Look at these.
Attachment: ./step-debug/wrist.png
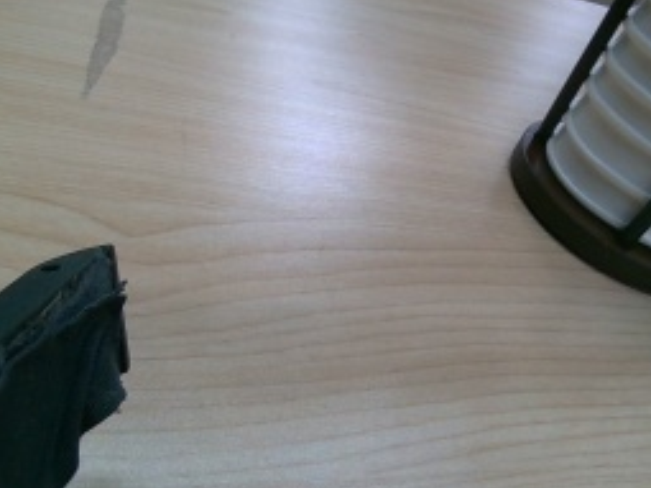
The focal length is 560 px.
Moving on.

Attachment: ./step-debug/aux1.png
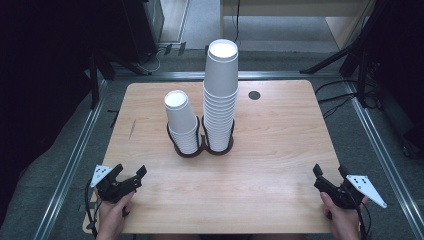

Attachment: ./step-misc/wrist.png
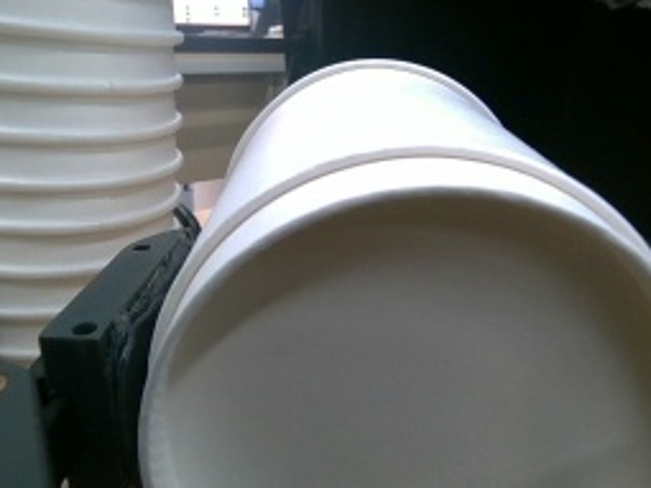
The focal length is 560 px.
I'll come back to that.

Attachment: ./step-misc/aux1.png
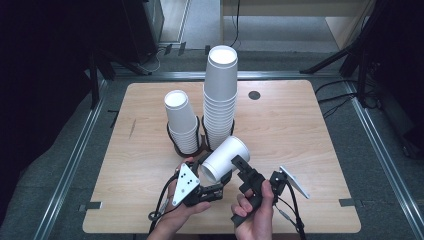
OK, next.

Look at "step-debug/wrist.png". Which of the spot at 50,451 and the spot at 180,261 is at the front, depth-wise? The spot at 50,451
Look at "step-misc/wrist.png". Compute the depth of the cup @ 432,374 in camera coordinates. Approximately 67 millimetres
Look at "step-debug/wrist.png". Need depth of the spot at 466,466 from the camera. Approximately 137 millimetres
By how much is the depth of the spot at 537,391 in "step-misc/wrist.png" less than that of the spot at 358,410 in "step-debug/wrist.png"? 73 millimetres
